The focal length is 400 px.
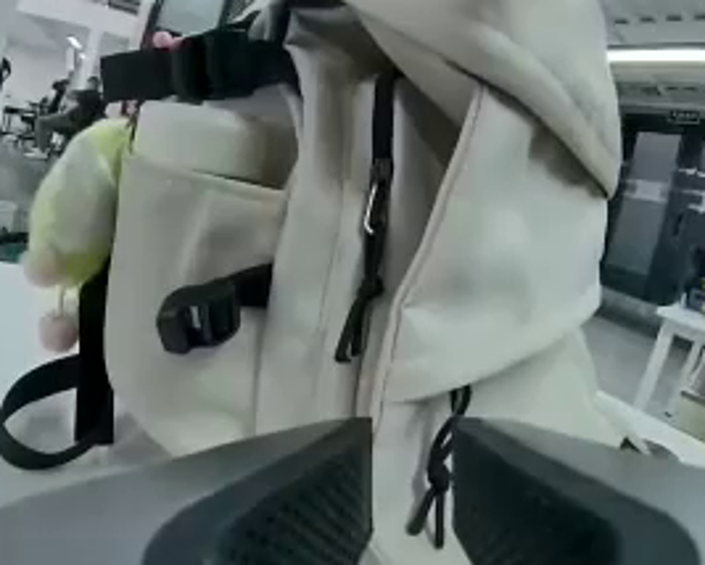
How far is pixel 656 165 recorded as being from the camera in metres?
3.790

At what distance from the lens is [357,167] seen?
173 mm

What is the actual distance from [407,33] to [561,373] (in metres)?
0.259

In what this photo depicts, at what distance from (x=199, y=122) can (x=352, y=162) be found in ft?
0.231

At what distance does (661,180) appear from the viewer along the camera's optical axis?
3.756 meters

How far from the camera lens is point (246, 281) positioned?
0.176m

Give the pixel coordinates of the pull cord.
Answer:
[431, 481]

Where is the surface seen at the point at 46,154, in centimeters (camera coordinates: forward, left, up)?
(438.2, 396.0, 150.3)

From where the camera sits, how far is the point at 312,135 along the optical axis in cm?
17.2

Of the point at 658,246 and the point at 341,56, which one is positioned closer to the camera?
the point at 341,56

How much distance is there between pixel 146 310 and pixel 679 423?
8.381 feet

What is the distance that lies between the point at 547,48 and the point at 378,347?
15.2cm

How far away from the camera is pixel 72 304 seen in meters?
0.224

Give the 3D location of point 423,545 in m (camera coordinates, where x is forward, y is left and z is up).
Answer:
(0.154, -0.027, -0.112)

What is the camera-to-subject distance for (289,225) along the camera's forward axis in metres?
0.175

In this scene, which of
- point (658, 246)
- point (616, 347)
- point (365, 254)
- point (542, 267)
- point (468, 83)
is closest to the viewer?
point (468, 83)

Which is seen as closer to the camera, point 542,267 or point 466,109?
point 466,109

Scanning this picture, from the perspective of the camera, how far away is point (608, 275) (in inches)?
169.83
